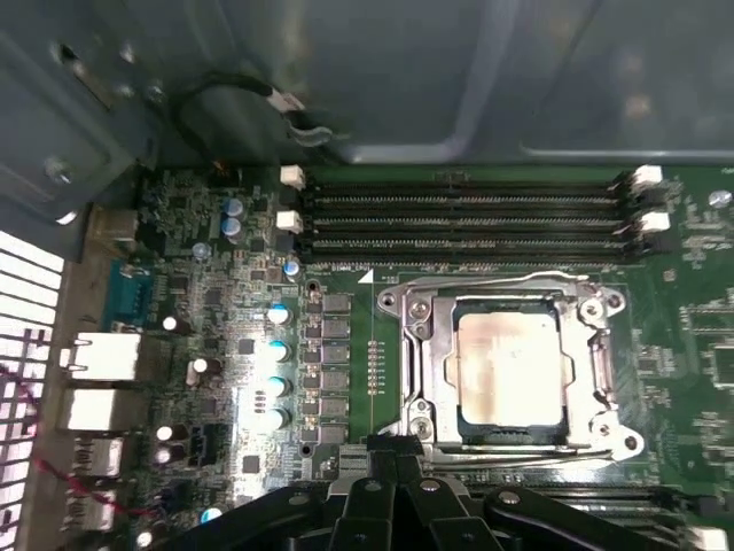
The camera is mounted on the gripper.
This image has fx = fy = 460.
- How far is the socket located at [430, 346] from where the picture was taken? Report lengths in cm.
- Looks like 18.3 cm.
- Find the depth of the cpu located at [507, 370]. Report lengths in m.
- Maybe 0.177 m.
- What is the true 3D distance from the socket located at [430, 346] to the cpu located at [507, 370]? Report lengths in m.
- Around 0.031 m, point to point.
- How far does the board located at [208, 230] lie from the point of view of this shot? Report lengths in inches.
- 8.1 in from the camera.
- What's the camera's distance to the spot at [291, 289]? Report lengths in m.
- 0.196 m or so.
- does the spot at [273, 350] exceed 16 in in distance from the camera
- No.
